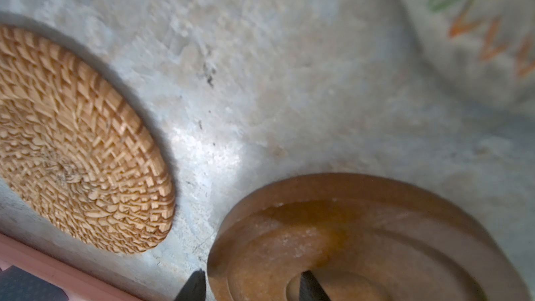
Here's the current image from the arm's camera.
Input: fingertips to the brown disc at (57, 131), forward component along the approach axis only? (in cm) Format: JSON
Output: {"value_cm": 2.3}
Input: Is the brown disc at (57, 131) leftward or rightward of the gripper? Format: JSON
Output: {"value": "left"}
